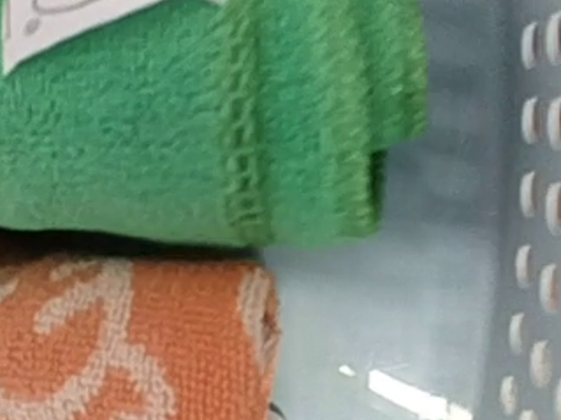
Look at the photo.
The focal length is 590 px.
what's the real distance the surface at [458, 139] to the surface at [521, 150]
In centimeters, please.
2 centimeters
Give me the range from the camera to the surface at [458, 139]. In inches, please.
5 inches
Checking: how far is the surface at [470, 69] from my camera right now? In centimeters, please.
13 centimeters
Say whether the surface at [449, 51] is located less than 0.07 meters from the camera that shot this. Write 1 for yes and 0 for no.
0
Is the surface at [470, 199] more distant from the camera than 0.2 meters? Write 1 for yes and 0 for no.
0
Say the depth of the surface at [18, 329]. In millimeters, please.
94 millimeters
